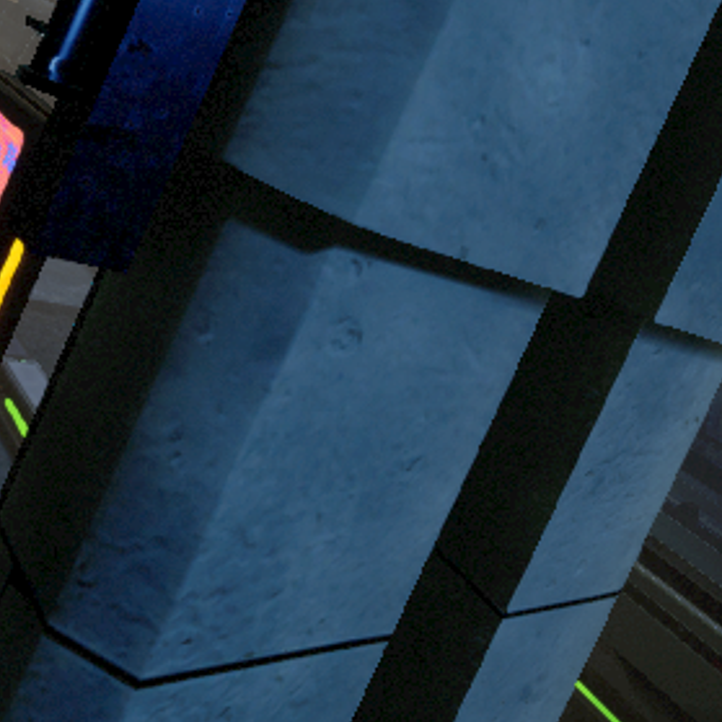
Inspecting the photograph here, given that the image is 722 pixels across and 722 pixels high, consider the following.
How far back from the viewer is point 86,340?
5.89ft

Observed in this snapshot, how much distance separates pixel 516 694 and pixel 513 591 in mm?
486

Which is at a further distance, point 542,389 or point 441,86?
point 542,389

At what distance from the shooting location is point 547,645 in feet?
9.18

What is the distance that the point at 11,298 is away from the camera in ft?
20.9

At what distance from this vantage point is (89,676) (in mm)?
1723

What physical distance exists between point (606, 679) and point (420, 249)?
13.6 meters

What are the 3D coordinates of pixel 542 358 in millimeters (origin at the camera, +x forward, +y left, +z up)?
(2495, -547, 20)

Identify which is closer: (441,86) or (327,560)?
(441,86)

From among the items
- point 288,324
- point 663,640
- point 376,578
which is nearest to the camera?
point 288,324

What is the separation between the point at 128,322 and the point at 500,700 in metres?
1.76

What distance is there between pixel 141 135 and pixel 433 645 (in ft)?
6.08

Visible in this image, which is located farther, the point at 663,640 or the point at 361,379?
the point at 663,640

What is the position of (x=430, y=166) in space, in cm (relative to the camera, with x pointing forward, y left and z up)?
(144, -13, 35)

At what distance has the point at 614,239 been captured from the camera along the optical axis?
7.53 ft

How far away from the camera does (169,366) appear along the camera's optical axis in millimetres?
1578

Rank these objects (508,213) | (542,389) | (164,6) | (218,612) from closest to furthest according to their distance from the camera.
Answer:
(164,6), (508,213), (218,612), (542,389)

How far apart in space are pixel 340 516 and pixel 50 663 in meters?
0.59

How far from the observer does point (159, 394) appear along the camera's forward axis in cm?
159

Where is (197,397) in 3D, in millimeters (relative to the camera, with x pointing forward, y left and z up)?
(1577, 291, -52)

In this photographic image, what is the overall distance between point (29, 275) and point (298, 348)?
541 centimetres

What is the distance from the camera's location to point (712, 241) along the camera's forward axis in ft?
7.25

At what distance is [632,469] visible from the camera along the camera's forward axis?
264 centimetres
